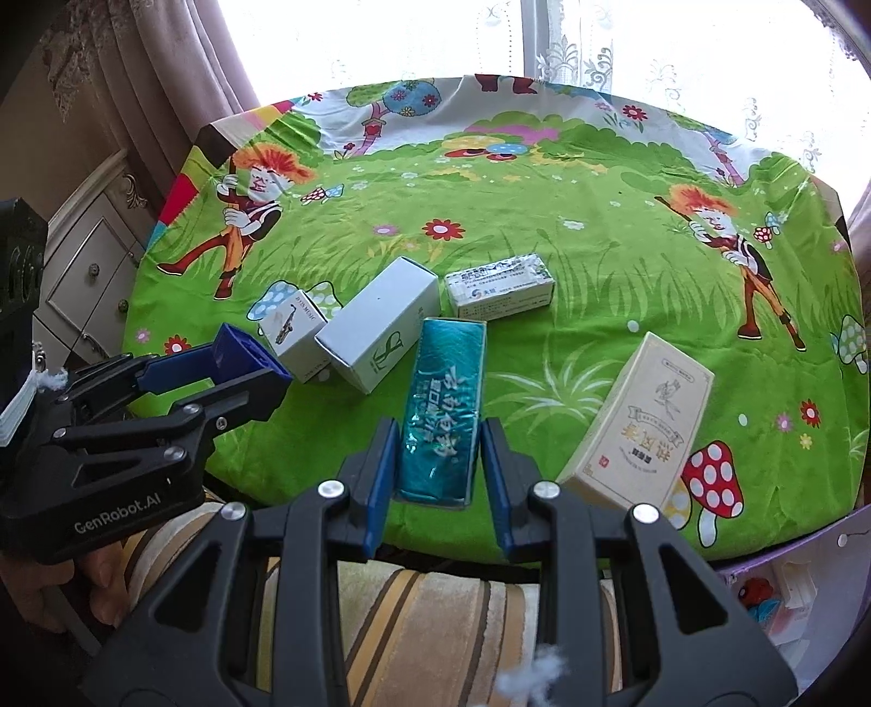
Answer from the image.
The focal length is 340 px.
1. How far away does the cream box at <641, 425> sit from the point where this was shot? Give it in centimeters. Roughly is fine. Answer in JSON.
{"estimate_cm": 14}
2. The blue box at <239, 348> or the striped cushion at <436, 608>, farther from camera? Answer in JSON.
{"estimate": "blue box"}
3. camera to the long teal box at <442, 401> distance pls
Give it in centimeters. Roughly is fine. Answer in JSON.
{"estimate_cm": 11}
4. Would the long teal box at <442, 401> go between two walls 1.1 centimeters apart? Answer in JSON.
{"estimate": false}
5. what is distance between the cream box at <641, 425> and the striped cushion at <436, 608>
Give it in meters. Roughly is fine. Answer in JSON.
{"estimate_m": 0.13}
